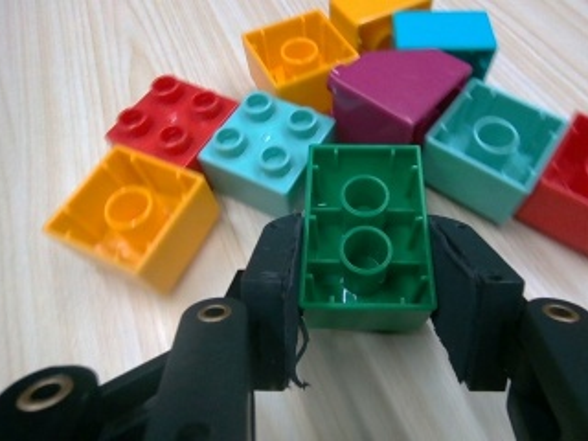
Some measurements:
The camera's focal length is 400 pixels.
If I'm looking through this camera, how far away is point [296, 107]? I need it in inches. Roughly 4.9 inches.
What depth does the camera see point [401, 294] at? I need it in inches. 3.5 inches from the camera.
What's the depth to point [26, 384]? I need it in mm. Close to 57 millimeters.
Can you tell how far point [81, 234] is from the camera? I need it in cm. About 11.8 centimeters.
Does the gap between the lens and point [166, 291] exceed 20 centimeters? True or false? false
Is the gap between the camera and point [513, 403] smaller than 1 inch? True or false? false
